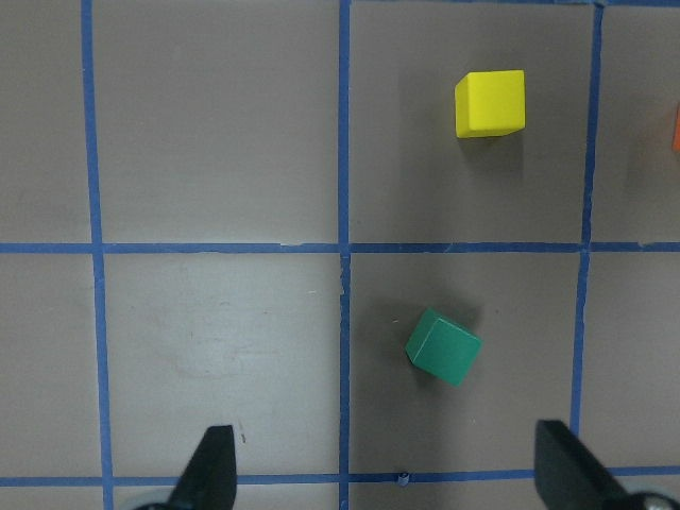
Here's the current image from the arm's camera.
**Question:** Hey, how wide's the green block? Give it in inches.
**Answer:** 2.3 in.

**Question:** the depth at the green block? Give it in inches.
**Answer:** 17.6 in.

